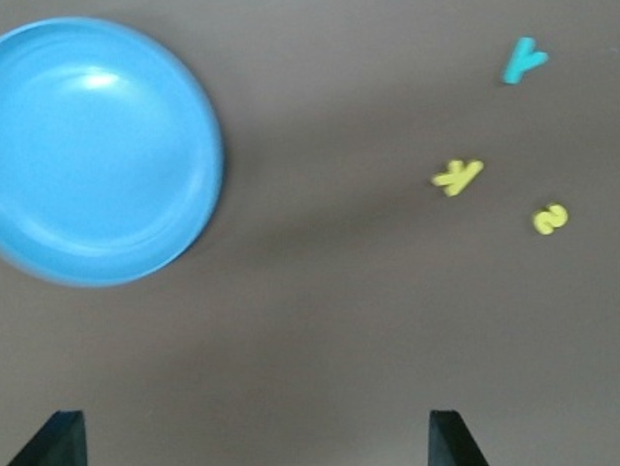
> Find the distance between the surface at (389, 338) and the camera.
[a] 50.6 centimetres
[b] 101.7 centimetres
[a] 50.6 centimetres
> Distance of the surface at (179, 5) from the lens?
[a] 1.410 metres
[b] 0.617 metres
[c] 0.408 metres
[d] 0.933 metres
[c] 0.408 metres
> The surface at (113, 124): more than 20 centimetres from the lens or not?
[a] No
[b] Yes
[b] Yes
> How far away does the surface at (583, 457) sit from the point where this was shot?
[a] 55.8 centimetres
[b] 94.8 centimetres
[a] 55.8 centimetres
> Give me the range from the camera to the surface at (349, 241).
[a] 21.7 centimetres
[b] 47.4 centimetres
[b] 47.4 centimetres
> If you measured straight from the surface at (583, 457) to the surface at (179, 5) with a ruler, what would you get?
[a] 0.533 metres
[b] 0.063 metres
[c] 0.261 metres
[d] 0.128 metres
[a] 0.533 metres
